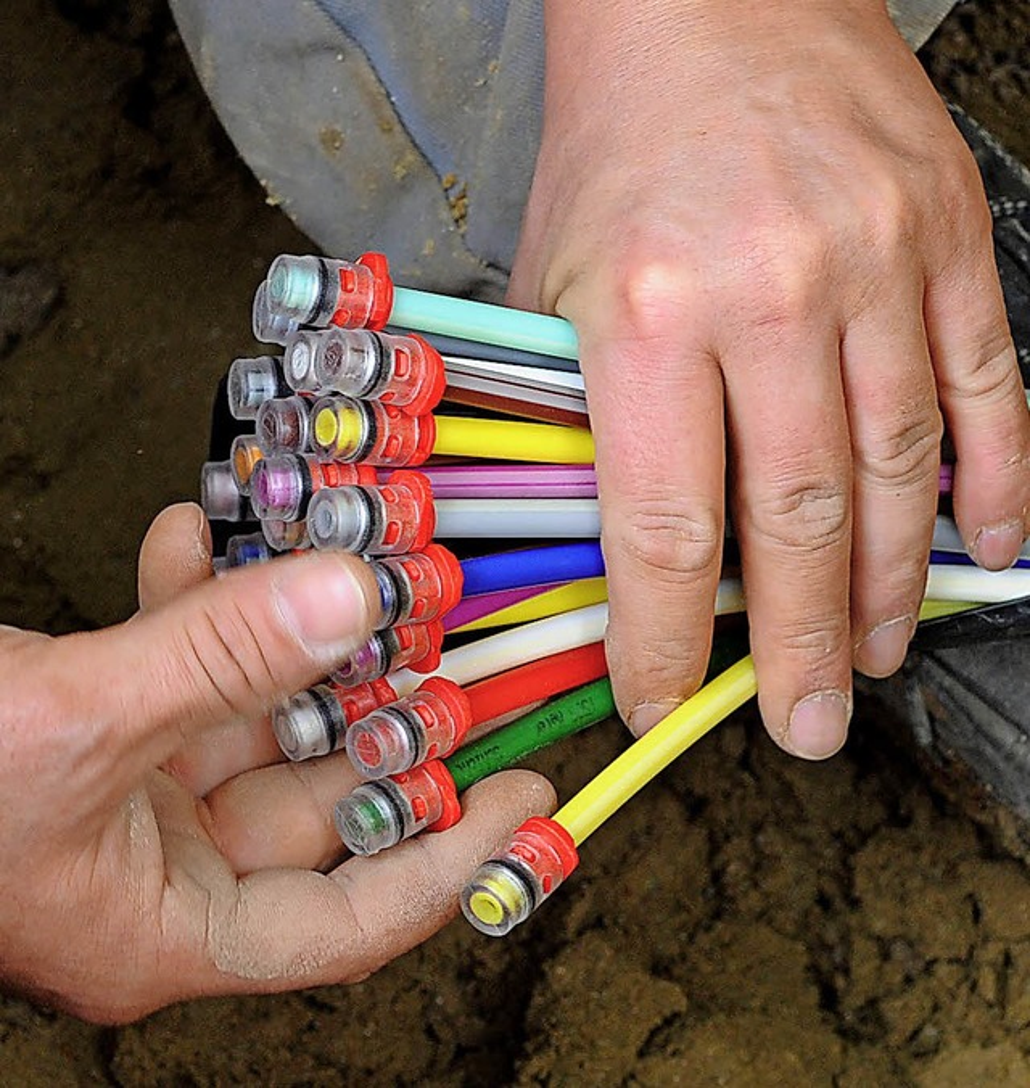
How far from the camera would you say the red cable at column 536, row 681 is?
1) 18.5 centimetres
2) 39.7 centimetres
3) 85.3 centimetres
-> 2)
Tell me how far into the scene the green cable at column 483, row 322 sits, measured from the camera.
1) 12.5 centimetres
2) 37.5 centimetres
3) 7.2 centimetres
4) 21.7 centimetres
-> 2)
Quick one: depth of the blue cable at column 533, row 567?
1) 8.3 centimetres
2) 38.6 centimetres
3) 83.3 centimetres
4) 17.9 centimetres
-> 2)
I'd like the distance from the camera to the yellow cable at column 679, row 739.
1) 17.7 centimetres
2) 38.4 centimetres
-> 2)
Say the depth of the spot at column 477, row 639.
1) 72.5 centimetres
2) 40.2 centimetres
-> 2)
